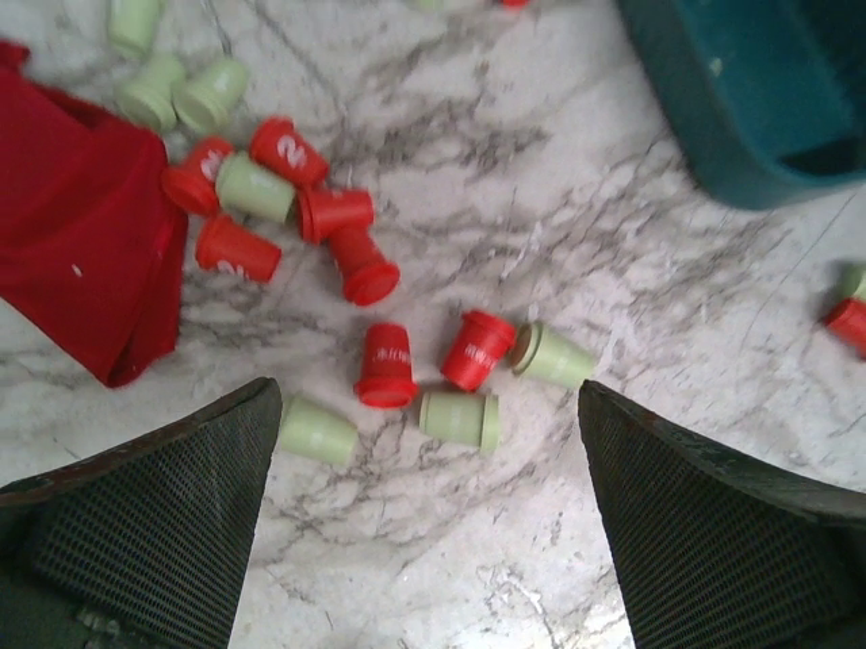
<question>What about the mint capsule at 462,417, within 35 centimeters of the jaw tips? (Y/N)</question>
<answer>Y</answer>
